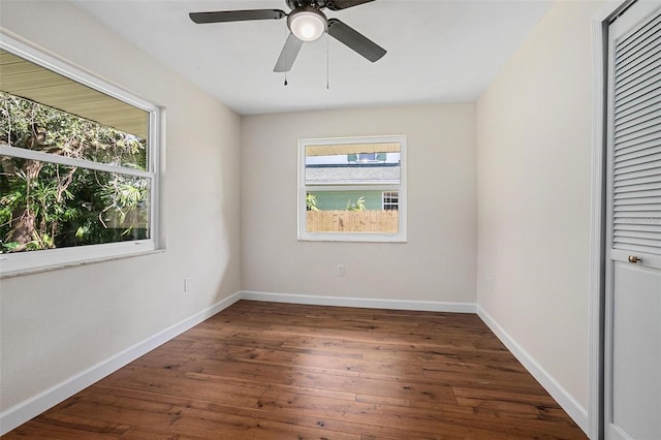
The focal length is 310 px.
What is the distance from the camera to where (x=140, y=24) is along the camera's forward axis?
2.08 m

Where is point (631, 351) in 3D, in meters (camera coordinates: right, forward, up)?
(1.33, 1.35, -0.58)

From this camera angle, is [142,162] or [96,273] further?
[142,162]

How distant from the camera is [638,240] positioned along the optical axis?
1.32 metres

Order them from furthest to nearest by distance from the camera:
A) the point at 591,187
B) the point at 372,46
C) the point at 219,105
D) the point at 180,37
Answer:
the point at 219,105
the point at 180,37
the point at 372,46
the point at 591,187

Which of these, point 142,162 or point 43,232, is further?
point 142,162

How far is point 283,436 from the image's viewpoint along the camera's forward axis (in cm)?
154

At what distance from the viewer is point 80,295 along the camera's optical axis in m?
1.94

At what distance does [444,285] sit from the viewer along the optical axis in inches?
140

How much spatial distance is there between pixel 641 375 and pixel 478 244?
7.21 feet

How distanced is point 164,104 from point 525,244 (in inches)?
124

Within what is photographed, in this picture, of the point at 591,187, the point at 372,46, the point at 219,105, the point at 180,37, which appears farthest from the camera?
the point at 219,105

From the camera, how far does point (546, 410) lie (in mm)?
1744

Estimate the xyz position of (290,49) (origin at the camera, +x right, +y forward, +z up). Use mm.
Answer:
(-242, 1856, 1038)

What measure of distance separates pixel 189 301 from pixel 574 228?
3136mm

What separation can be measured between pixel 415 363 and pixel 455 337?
2.31 feet

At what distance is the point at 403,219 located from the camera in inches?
144

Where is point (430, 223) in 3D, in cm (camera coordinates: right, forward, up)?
(116, 356, -4)

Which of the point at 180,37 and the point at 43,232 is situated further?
the point at 180,37

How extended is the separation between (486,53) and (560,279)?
1.79m

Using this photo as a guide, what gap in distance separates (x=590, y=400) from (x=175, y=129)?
11.3ft

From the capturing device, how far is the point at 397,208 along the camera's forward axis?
370 cm

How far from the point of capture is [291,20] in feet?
5.03
